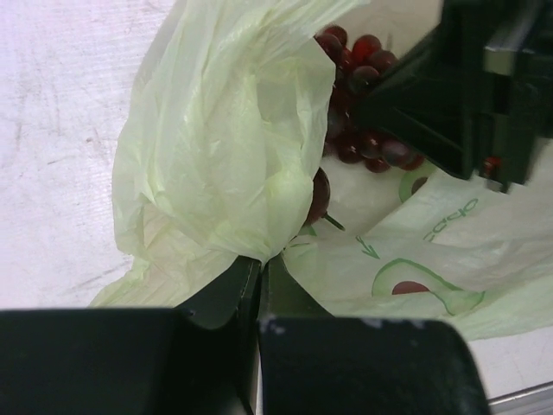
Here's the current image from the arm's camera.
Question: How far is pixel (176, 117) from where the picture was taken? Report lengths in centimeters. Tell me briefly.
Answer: Roughly 10.1cm from the viewpoint.

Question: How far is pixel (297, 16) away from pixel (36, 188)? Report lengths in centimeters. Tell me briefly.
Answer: Around 22.9cm, point to point.

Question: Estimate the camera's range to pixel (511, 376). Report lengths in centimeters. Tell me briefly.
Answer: About 27.9cm from the camera.

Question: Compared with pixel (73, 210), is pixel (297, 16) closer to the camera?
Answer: yes

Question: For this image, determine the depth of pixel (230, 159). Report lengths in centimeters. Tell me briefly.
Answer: 10.7cm from the camera.

